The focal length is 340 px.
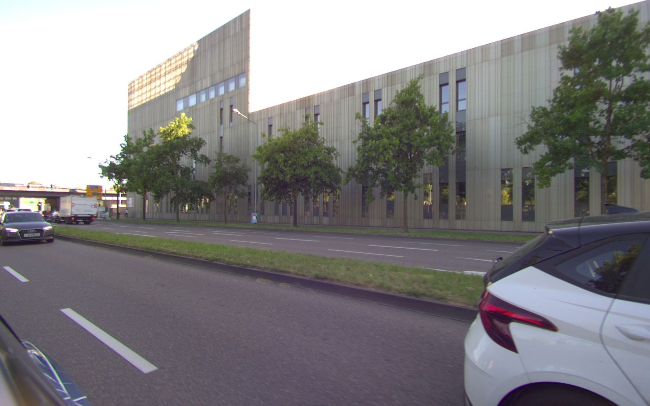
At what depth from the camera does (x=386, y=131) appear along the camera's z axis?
19.8 m

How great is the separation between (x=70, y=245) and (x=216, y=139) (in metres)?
35.4

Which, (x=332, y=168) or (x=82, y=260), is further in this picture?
(x=332, y=168)

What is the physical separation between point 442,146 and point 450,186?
26.6 ft

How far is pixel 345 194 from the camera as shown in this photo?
33116 mm

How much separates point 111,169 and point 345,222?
38639mm

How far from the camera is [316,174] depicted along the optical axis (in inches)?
1019

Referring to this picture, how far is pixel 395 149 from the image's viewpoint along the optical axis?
19579 millimetres

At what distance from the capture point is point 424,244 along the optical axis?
621 inches

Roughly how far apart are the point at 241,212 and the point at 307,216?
37.7 feet

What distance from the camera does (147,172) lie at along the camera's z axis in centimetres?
3840

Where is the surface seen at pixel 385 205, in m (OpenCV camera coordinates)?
(5.84, 0.31, 30.14)

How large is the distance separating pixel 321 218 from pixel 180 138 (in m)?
18.3

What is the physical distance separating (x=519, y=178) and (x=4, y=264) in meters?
26.8

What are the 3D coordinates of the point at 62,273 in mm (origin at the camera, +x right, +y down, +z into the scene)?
(-6009, 1620, 7892)

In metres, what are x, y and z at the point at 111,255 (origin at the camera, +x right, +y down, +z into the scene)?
(-6.61, 1.67, 10.70)

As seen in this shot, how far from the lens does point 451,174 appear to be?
1041 inches

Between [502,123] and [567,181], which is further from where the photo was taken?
[502,123]

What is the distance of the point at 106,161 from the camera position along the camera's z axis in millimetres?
51320

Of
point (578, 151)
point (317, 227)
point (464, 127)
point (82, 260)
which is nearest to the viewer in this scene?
point (82, 260)

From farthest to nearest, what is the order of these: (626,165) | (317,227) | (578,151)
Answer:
1. (317,227)
2. (626,165)
3. (578,151)

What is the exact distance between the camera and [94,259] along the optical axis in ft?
33.4

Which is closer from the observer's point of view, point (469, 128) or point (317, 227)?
point (469, 128)
